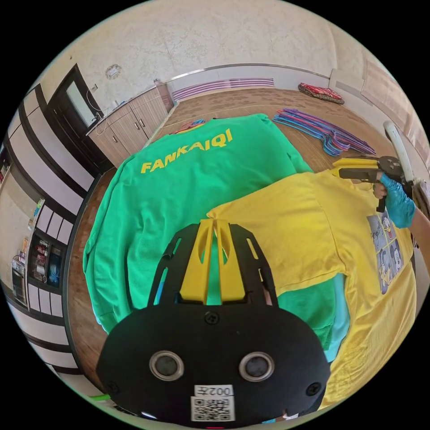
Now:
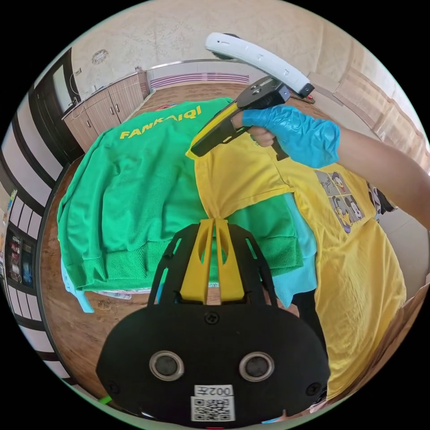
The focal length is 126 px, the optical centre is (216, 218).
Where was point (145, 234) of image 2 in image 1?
hidden
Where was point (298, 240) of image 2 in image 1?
[332, 327]
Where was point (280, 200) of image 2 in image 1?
[329, 286]
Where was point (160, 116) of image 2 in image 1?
[184, 142]
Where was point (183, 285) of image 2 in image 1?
on the gripper
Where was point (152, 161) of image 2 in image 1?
[176, 226]
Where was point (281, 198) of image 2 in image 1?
[329, 280]
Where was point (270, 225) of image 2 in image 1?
[310, 315]
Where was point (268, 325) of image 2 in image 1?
on the gripper
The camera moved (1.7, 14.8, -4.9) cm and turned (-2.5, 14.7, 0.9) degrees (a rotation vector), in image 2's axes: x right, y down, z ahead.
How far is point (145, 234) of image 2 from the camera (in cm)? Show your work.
Match in image 1: hidden, so can't triangulate
Depth by eye ≈ 20.6 cm
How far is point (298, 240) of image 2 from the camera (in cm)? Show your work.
Match in image 1: (332, 327)
Lens distortion: too large to triangulate
Depth by eye ≈ 22.3 cm
